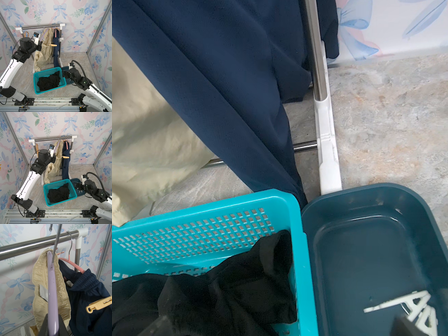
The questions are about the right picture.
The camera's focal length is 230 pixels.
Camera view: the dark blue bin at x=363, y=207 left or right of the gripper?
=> Right.
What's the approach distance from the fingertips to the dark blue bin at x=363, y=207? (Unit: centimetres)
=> 23.5cm or so.
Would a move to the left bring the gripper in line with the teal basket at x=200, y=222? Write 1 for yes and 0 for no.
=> 1
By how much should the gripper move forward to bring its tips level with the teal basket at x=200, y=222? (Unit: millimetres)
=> About 218mm along the axis.
